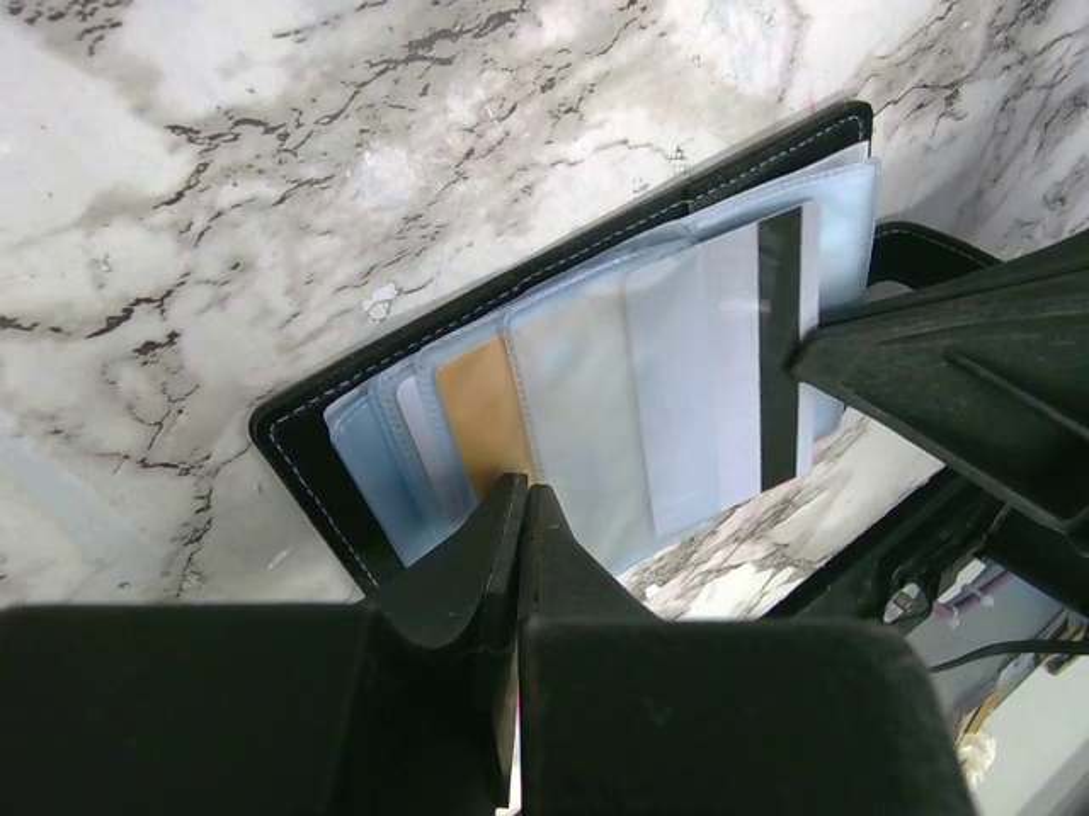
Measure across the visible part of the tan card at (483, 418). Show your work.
True size ≈ 1.6 cm
Opposite edges: (450, 427), (521, 408)
Size in the image = √((521 − 450)² + (427 − 408)²) = 73 px
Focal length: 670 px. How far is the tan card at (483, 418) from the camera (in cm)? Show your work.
Distance = focal length × true size ÷ size in the image = 670 × 1.6 ÷ 73 = 14.7 cm
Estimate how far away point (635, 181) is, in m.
0.141
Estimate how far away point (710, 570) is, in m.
0.243
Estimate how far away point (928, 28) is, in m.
0.166
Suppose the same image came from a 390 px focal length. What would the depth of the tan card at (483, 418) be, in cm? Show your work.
Distance = focal length × true size ÷ size in the image = 390 × 1.6 ÷ 73 = 8.5 cm
